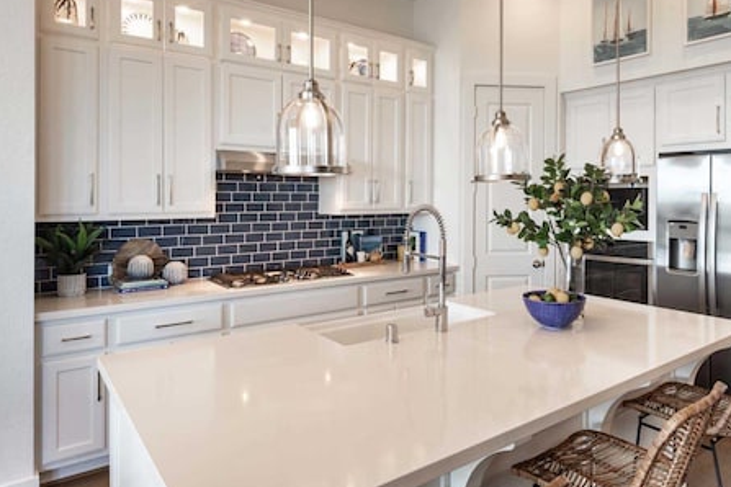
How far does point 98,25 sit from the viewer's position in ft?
10.3

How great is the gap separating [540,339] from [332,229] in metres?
2.52

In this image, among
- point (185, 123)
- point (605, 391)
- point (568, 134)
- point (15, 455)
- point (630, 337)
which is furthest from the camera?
point (568, 134)

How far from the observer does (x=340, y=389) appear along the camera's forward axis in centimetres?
155

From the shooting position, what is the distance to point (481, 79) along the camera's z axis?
426 centimetres

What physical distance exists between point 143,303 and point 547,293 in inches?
80.2

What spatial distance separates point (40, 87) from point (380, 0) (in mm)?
2619

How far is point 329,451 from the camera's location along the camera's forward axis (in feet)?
3.82

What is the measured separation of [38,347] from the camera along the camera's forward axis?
2.83 m

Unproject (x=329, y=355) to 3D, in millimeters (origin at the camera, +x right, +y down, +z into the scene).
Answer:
(-115, 374, 1892)

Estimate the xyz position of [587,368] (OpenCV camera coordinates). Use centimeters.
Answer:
(69, 39, 169)

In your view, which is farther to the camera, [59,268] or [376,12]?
[376,12]

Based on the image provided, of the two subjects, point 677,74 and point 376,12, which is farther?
point 376,12

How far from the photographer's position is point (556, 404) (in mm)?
1390

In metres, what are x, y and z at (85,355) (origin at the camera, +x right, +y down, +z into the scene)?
(-1.37, 0.56, 2.95)

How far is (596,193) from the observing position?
214cm

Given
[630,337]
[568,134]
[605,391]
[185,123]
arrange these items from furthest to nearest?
[568,134]
[185,123]
[630,337]
[605,391]

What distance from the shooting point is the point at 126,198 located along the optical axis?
324 cm

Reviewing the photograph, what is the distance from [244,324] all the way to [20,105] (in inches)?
59.3

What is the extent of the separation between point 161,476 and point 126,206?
241cm

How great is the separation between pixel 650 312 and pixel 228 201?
2.69 metres

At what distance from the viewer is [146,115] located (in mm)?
3297

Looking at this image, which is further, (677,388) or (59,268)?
(59,268)
